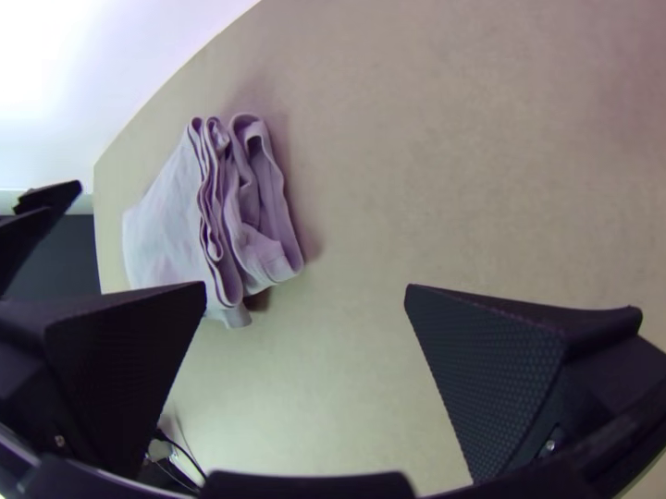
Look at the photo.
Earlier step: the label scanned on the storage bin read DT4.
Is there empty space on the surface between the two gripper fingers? Yes, the surface between the fingers is clear.
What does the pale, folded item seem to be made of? Soft fabric
Estimate the real-world distance between the spot at (274,83) and the stacked folds at pixel (211,223). Answer in mm. 140 mm
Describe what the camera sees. A folded pale purple item lies near the edge of a plain beige surface. Two dark gripper fingers reach in from the lower left and lower right. A thin black cable shows near the bottom left, and there is a bright white area at the upper left.
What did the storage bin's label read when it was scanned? DT4
